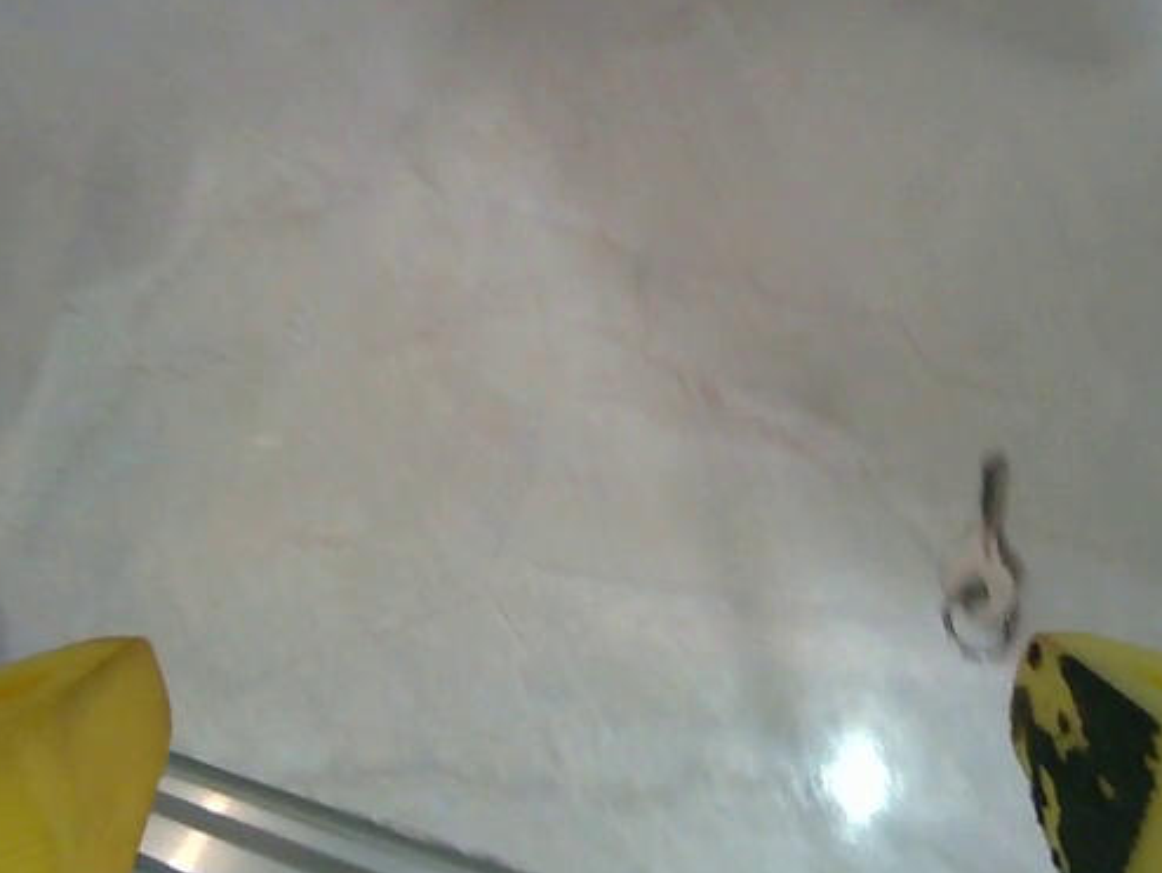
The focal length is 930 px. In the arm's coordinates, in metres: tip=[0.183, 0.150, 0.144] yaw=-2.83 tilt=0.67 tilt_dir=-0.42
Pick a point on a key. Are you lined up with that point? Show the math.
Key: at (984, 572)
Spot straight below the gripper: (890, 471)
Gap right in the picture ≈ 0.020 m
Gap up in the picture ≈ -0.020 m
Picture right, in the arm's axes = (cos(yaw), sin(yaw)) = (cos(-2.83), sin(-2.83)) = (-0.952, -0.307)
Picture up, in the arm's axes = (-sin(yaw), cos(yaw)) = (0.307, -0.952)
Move = gap right × picture right + gap up × picture up = 0.020 × (-0.952, -0.307) + (-0.020) × (0.307, -0.952) = (-0.025, 0.013) m
Target = tip + move = (0.183, 0.150) + (-0.025, 0.013) = (0.158, 0.163) m
Length of the move = √((-0.025)² + 0.013²) = 0.028 m
Lined up (within 0.02 m)? 0.028 ≥ 0.02, so no
